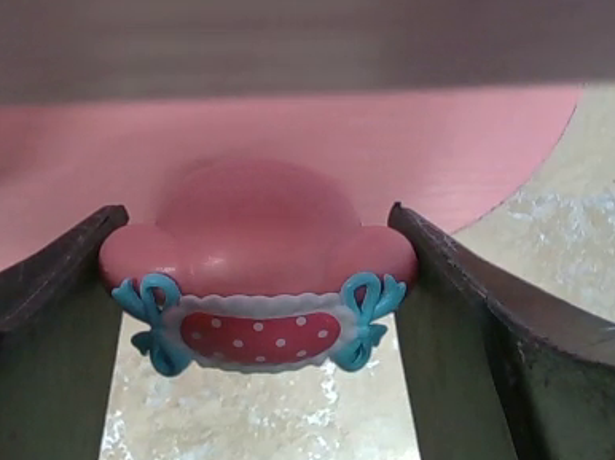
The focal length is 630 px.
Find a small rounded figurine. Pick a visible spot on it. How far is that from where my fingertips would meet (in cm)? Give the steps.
Where the fingertips would meet: at (258, 219), depth: about 14.9 cm
Small rounded figurine: at (257, 272), depth: about 11.0 cm
Ahead = object depth - fingertip depth = 11.0 - 14.9 = -3.9 cm
Right of the fingertips: about 0.0 cm
Down from the fingertips: about 0.5 cm
Total distance = sqrt(ahead^2 + right^2 + down^2) = sqrt((-3.9)^2 + 0.0^2 + 0.5^2) = 3.9 cm
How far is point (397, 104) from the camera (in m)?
0.186
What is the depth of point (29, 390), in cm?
8.3
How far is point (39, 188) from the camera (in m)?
0.172
